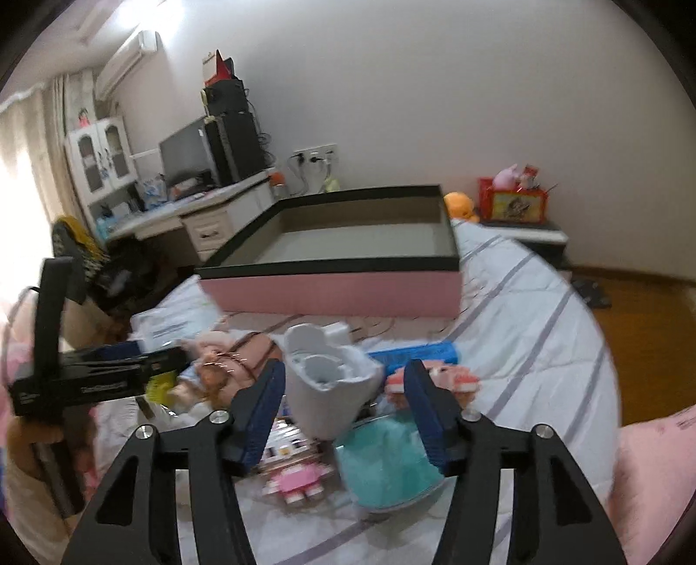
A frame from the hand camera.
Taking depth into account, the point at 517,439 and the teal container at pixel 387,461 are 7.1 cm apart.
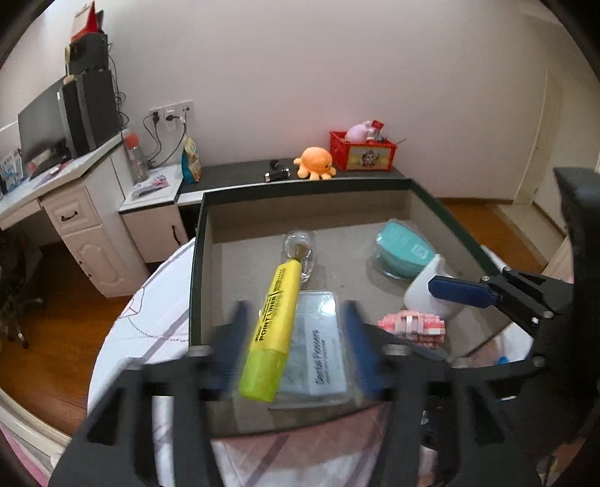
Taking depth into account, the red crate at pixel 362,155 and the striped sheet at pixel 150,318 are 117.1 cm apart.
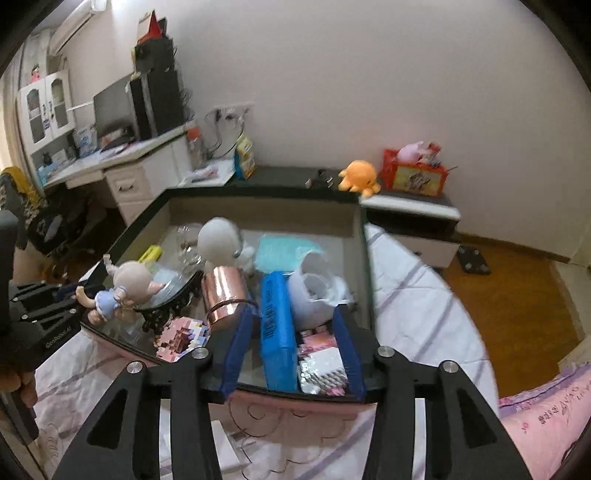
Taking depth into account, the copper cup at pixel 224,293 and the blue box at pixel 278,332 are 5.5 cm apart.
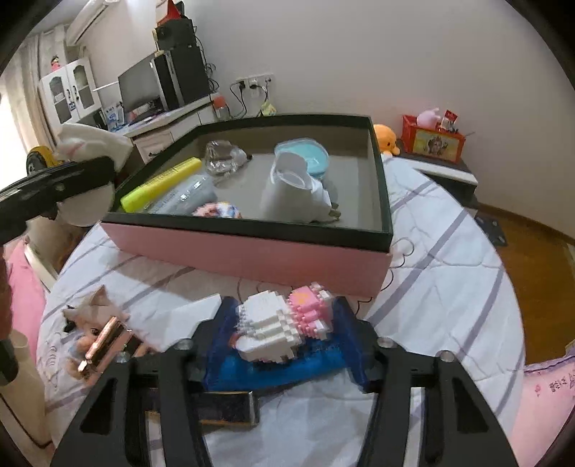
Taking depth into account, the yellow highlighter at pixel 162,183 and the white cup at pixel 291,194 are 15.0 cm apart.
